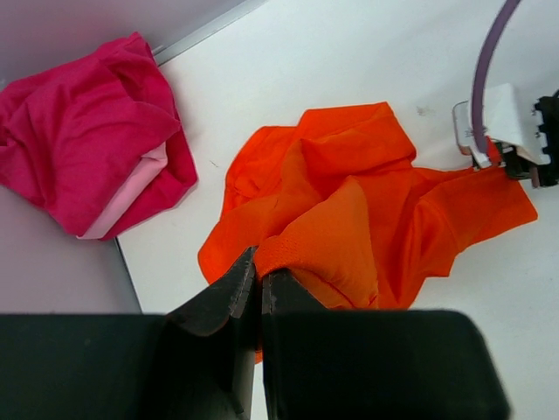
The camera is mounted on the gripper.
Depth ordering question: the spot at pixel (x=238, y=240) in front of the spot at pixel (x=495, y=277) relative to the camera? (Y/N)
Answer: Y
What's the camera depth reading for the spot at pixel (x=517, y=153)? [cm]
Answer: 29.3
how much further is the folded magenta t-shirt at (x=87, y=131) than the spot at pixel (x=431, y=220) from the cam
[cm]
Answer: 5.8
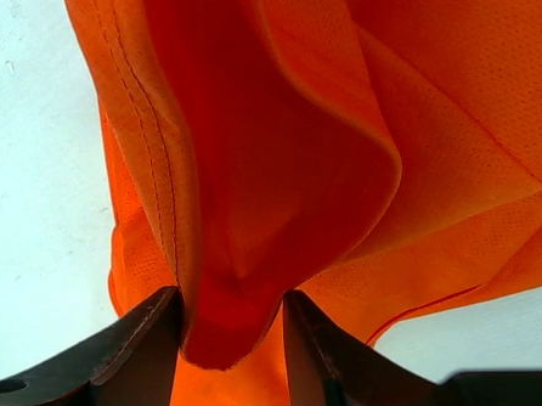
Depth ordering question: the orange t-shirt at (x=351, y=125) in front of the spot at pixel (x=62, y=55) relative to the camera? (Y/N)
Answer: Y
What's the camera depth reading for the spot at pixel (x=21, y=292)? [cm]
Answer: 23.5
how much further is the spot at pixel (x=18, y=37) than the spot at pixel (x=498, y=78) from the cam
[cm]
Answer: 4.7
